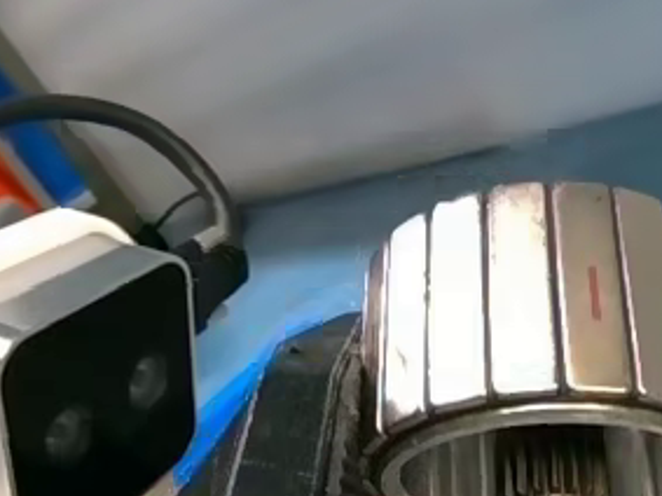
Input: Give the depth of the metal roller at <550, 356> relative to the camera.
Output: approximately 71mm
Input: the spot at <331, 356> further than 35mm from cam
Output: yes
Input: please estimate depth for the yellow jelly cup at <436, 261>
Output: no yellow jelly cup in this image
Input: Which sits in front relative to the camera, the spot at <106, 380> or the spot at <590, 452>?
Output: the spot at <590, 452>
